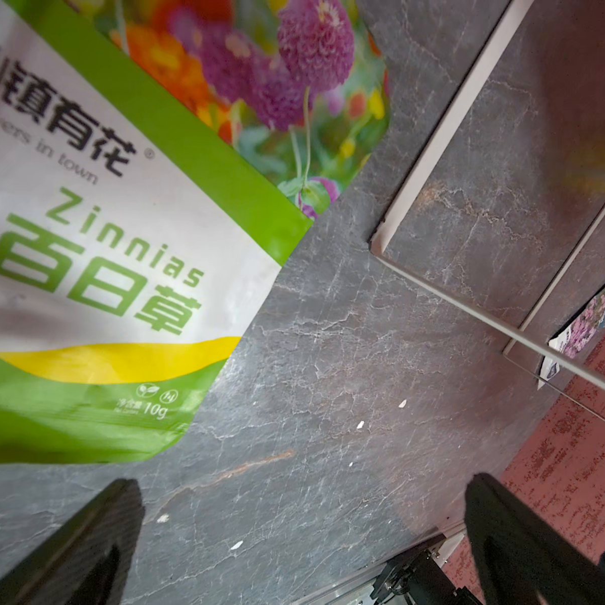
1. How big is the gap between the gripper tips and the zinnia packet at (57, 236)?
about 9.3 centimetres
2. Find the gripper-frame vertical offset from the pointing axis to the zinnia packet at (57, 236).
up 6.1 centimetres
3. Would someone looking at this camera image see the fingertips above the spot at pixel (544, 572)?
yes
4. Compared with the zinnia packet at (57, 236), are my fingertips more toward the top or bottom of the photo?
bottom
